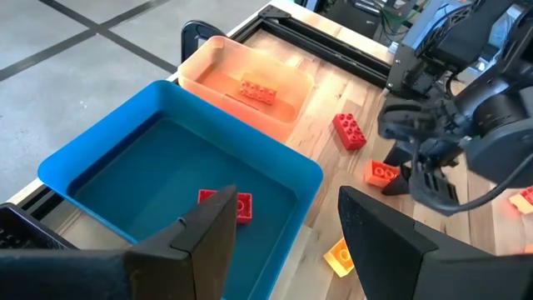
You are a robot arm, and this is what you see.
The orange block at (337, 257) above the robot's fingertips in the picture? no
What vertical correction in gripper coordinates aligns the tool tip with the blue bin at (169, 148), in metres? down by 0.069 metres
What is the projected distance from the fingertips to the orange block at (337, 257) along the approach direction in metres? ~0.165 metres
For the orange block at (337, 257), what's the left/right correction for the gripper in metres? right by 0.073 metres
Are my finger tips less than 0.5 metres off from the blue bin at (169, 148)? yes
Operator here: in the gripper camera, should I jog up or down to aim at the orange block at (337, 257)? down
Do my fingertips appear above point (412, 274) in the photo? yes
